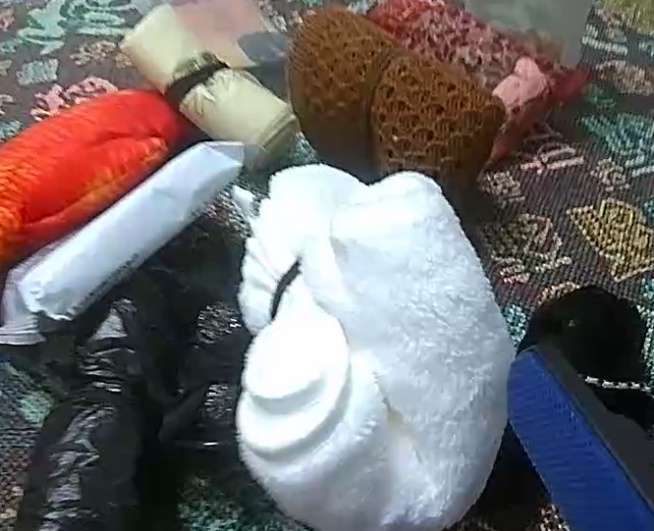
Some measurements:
Is the point at <607, 149> nearer the camera than the point at <334, 522>, or is it the reverse?
Answer:
The point at <334, 522>.
The point at <307, 161> vs the point at <630, 43>: is the first one nearer the camera? Write 1 for yes and 0 for no.
Answer:
1
Of the point at <27, 54> and the point at <653, 208>, which lies nearer to the camera?
Answer:
The point at <653, 208>.
Tell me if the point at <199, 191> is nearer to the camera than 44 centimeters. Write 1 for yes and 0 for no.
Answer:
1
For the log: distance between the point at <27, 54> and the point at <653, 208>?
Answer:
46.4 centimeters.
